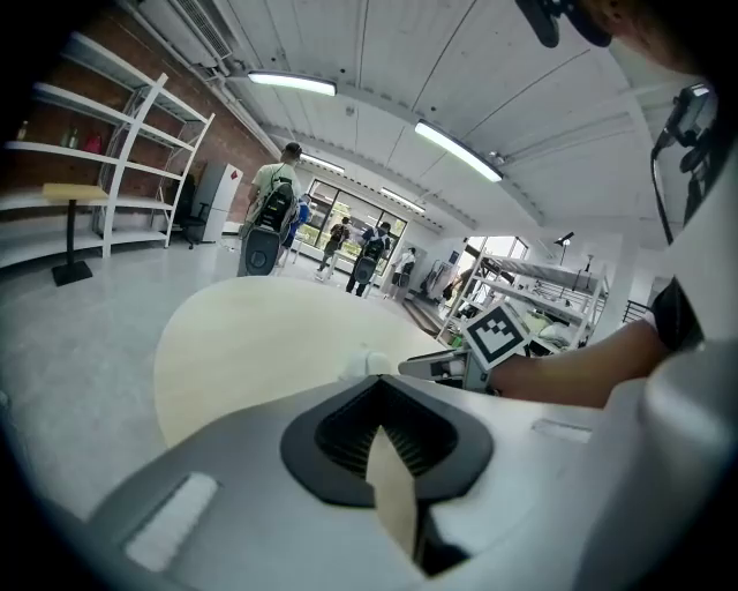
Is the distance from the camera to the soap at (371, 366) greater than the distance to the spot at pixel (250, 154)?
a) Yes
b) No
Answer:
b
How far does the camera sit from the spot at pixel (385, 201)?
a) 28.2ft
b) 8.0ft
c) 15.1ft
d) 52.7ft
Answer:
c
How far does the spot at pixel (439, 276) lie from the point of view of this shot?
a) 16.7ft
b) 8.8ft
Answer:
a
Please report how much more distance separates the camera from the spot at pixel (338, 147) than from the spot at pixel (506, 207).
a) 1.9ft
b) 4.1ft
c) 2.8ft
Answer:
a
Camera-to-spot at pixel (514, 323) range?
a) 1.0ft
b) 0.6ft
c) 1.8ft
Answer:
b
